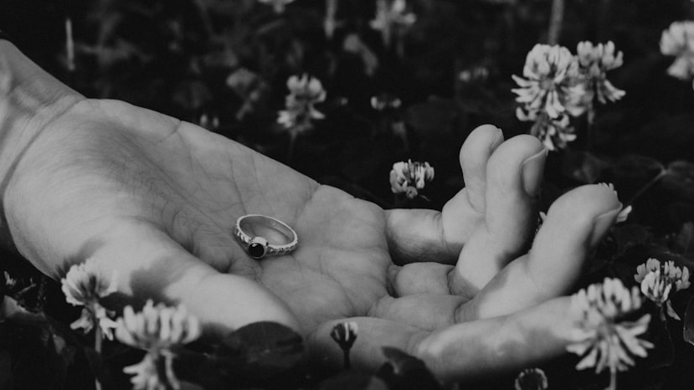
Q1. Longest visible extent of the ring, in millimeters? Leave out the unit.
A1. 19

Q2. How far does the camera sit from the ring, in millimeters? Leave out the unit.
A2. 413

